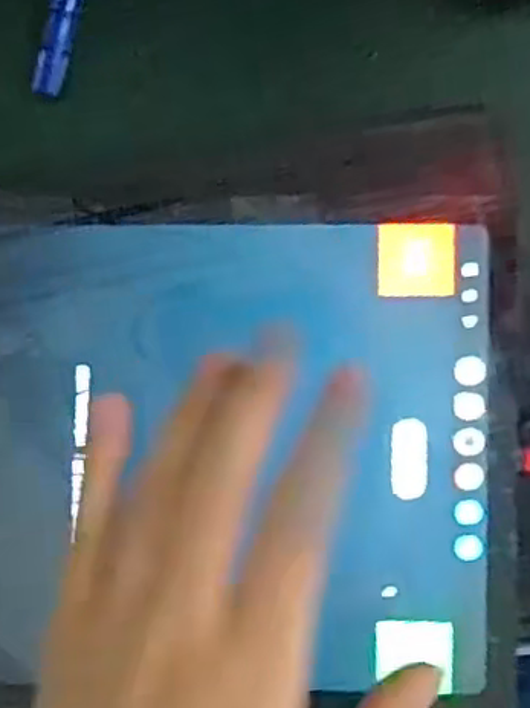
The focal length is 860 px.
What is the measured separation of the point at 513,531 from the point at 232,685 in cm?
10.6

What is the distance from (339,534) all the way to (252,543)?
5.2cm

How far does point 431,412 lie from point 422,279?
38mm

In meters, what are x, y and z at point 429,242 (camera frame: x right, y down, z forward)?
(0.047, -0.032, 0.257)

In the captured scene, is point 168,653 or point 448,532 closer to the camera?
point 168,653

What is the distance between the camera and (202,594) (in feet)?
0.67

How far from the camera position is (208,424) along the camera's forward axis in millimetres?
211

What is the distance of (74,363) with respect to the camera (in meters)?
0.25

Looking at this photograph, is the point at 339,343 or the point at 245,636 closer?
the point at 245,636

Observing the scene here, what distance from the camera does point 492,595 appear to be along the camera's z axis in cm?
26.0

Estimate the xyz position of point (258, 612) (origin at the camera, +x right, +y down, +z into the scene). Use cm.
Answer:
(-0.2, 6.0, 20.3)

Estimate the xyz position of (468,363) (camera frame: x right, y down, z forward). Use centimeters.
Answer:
(5.7, 0.3, 25.7)

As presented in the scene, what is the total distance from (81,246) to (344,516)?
11.3 cm

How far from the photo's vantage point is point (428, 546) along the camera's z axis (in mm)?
257

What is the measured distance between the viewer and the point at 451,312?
0.844 feet

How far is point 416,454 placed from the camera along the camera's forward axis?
10.08 inches

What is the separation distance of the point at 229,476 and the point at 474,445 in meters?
0.08

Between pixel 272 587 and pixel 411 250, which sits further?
pixel 411 250

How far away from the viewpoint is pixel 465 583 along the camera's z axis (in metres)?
0.26

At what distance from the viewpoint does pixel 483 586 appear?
0.26m
